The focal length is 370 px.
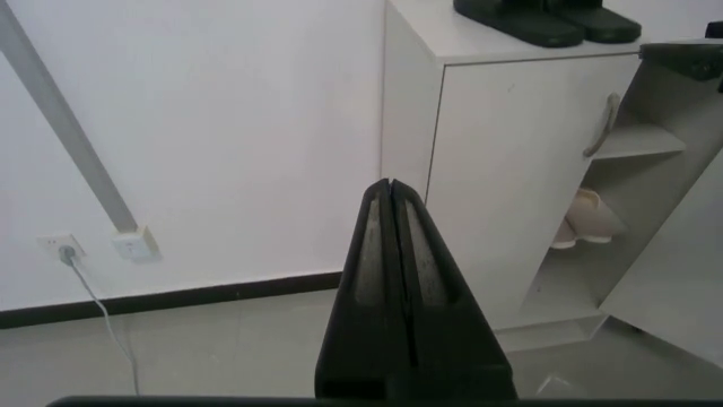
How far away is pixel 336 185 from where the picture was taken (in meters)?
0.797

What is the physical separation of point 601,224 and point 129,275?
3.505 ft

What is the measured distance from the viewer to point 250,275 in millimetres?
938

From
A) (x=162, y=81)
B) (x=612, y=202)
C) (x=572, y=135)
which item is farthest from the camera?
(x=612, y=202)

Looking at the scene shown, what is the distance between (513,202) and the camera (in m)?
0.536

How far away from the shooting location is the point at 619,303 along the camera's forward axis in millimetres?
781

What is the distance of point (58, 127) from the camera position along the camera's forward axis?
2.023 ft

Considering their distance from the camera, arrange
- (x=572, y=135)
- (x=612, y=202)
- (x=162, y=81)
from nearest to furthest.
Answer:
(x=572, y=135) → (x=162, y=81) → (x=612, y=202)

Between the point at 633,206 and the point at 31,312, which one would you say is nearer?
the point at 633,206

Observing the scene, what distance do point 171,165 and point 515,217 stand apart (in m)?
0.629

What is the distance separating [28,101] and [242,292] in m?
0.587

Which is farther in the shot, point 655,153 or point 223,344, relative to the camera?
point 223,344

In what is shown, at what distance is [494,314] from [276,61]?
2.149 ft

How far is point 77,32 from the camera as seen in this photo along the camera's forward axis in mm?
549

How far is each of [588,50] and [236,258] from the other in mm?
796

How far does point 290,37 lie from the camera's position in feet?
1.974

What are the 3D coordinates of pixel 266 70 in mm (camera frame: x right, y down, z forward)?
(-158, -232, 626)

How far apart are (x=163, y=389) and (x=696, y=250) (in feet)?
3.591

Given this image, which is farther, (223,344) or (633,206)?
(223,344)

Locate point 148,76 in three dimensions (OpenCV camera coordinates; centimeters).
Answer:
(-34.5, -21.5, 60.1)

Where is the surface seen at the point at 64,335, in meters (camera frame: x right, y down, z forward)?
(-0.733, 0.322, 0.908)

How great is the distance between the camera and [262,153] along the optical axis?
722mm

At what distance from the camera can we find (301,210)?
83.0cm
